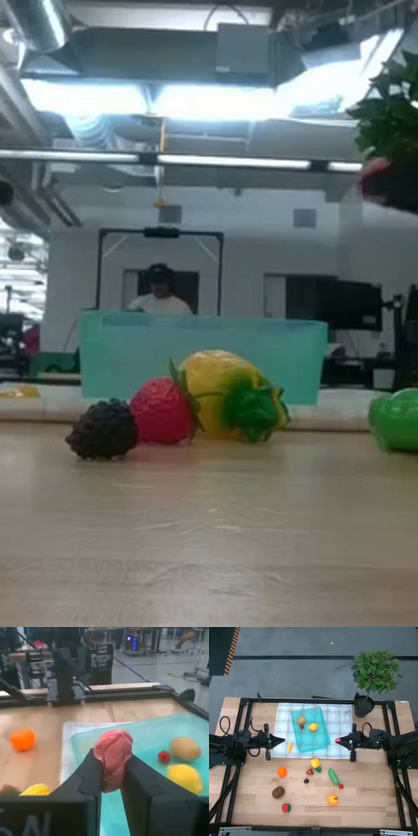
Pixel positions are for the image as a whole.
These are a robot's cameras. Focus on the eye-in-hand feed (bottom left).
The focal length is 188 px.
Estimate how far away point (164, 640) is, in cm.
468.3
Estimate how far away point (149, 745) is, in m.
0.39
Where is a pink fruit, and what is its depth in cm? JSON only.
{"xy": [114, 757], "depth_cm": 8.7}
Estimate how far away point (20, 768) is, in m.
0.35
